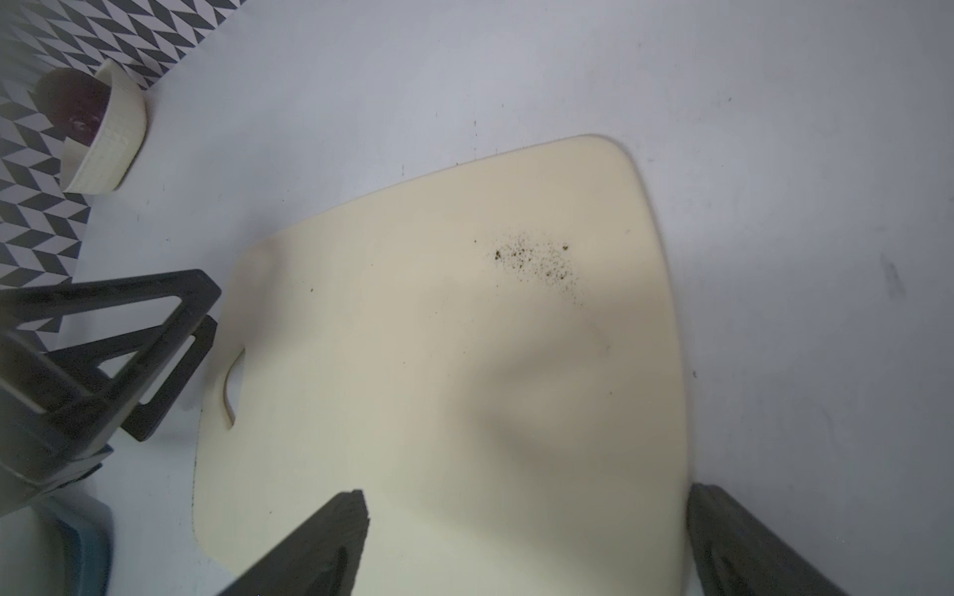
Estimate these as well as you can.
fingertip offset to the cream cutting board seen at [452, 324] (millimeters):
18 left, then 16 up, then 63 forward
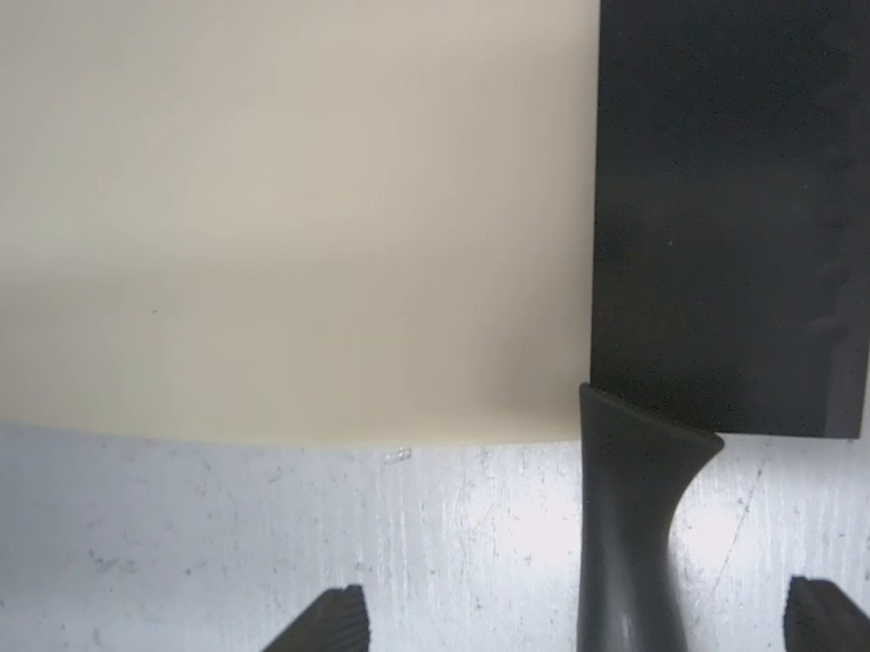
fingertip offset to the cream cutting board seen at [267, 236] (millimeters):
71 left, then 36 up, then 73 forward
